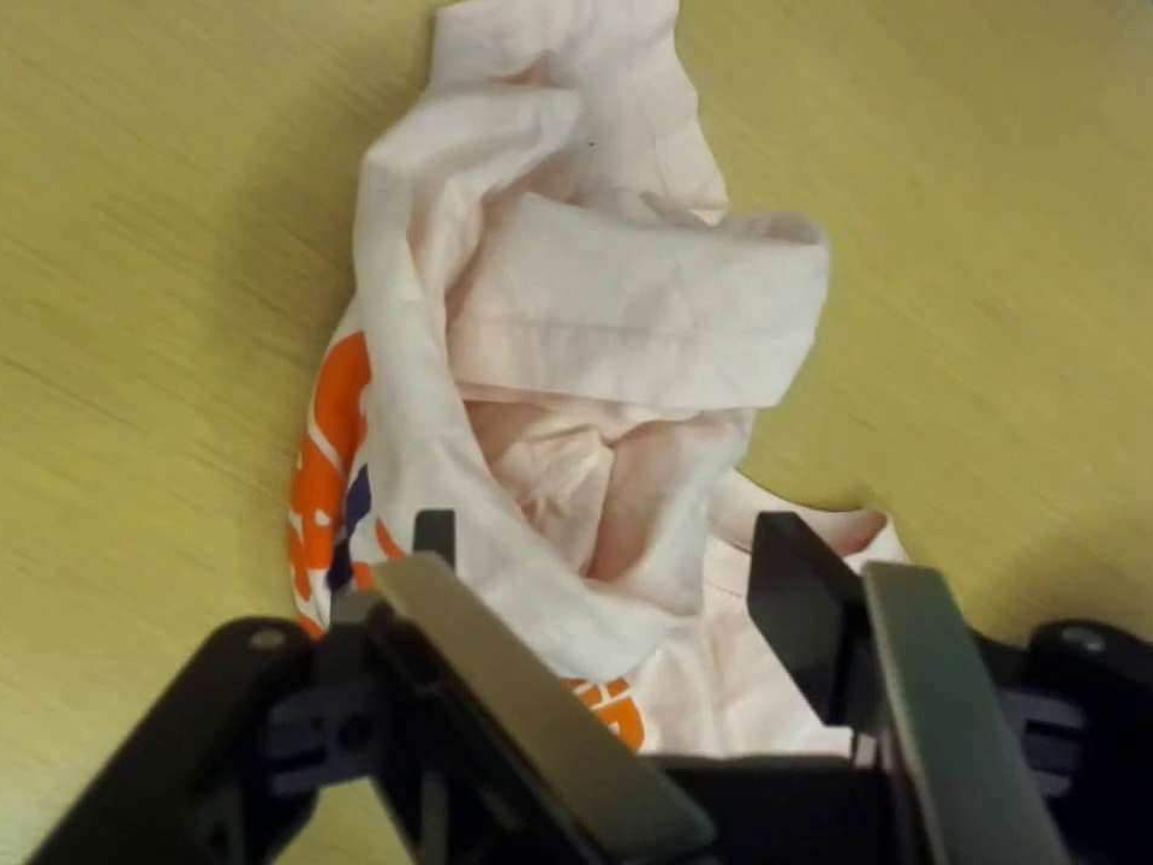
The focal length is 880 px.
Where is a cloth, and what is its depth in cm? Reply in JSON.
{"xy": [574, 332], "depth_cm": 26.4}
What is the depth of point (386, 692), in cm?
11.3
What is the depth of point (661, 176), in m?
0.303
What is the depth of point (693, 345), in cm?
26.3
